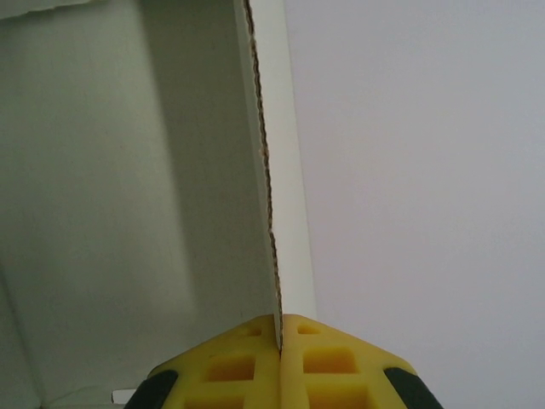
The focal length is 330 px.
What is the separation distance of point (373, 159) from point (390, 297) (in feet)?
0.75

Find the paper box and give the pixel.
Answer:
(274, 213)

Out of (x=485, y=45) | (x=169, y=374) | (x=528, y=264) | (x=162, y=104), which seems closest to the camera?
(x=169, y=374)

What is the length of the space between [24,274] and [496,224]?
0.52 meters

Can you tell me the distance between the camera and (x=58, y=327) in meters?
0.14

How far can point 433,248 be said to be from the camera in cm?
48.7

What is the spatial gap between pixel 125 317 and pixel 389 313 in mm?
500

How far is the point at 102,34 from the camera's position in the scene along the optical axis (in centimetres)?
11.4

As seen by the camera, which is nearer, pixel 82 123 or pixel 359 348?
pixel 359 348

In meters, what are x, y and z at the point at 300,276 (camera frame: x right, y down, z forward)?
(0.038, 0.107, 0.492)

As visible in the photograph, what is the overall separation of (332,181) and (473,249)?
0.22 metres

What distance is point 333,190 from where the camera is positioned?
0.50 metres

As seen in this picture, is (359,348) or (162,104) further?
(162,104)

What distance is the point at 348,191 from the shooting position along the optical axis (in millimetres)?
497

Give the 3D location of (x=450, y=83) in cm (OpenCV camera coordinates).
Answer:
(21.8, -14.9, 41.0)

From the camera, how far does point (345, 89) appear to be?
449 mm

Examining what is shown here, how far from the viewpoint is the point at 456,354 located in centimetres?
53.5

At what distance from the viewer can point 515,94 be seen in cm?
39.4
